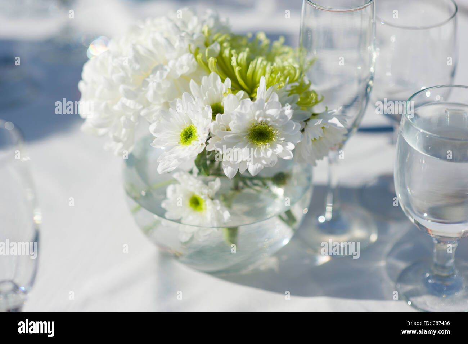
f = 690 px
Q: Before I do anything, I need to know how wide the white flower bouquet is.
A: 0.19 m.
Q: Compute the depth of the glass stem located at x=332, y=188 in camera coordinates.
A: 0.65 m.
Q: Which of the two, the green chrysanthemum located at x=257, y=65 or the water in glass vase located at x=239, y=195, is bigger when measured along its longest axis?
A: The water in glass vase.
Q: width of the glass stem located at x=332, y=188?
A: 0.01 m.
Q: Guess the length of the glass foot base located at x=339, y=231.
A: 0.07 m.
